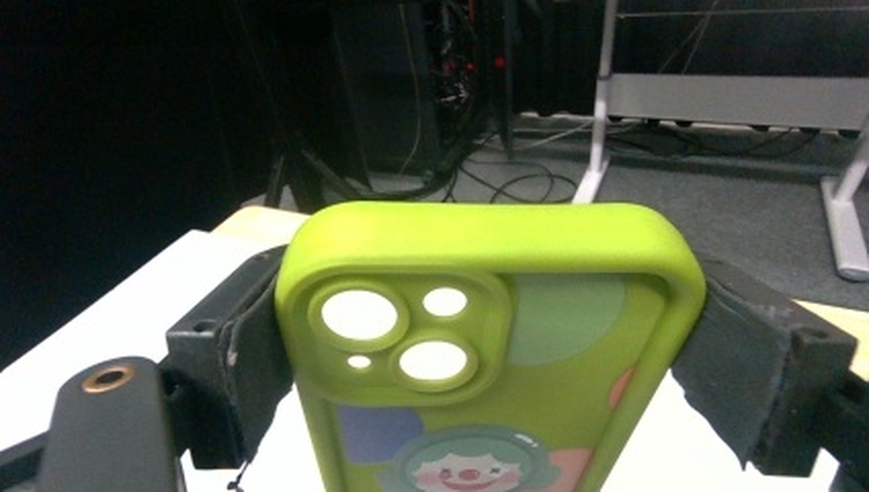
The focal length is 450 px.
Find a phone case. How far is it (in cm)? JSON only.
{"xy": [486, 322], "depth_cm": 7.6}
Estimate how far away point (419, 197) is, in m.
1.795
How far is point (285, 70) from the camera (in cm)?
148.8
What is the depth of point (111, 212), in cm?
111.4
